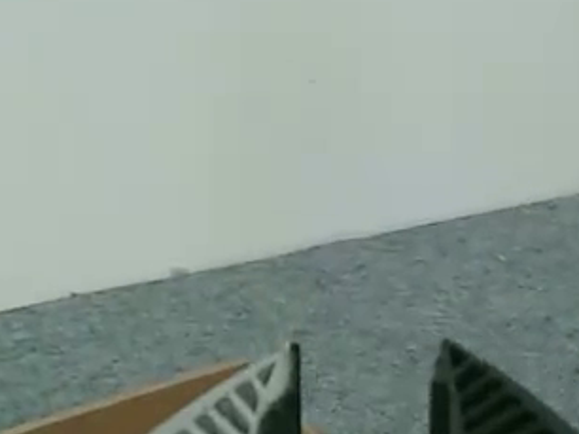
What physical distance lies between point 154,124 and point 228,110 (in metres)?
0.050

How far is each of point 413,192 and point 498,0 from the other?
16.4cm

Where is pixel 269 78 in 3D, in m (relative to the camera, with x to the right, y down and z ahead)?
(-0.013, -0.094, 0.585)

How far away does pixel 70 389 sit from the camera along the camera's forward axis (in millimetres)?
505

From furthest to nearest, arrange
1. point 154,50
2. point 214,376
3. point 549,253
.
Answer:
point 549,253
point 154,50
point 214,376

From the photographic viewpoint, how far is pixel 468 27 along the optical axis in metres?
0.640

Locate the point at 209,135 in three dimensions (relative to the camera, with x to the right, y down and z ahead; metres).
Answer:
(-0.054, -0.055, 0.584)

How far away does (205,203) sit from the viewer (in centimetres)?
60.5

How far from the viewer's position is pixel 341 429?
0.468m

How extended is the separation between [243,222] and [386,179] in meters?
0.123

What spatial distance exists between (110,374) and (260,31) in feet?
0.774

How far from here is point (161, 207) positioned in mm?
592

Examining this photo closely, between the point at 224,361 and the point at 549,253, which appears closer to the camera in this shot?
the point at 224,361

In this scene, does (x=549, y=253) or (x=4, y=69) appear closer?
(x=4, y=69)

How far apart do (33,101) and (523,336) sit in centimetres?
34.1

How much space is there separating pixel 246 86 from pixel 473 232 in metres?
0.234

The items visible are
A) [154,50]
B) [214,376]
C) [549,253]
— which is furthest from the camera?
[549,253]

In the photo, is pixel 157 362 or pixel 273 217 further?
pixel 273 217

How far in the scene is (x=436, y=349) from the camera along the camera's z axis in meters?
0.538

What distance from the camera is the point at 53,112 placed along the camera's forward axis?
0.533 m

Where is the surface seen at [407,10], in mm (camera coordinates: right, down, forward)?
(85, -149, 609)

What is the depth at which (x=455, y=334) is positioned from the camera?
21.83 inches

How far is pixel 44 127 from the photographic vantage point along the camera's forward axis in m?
0.535
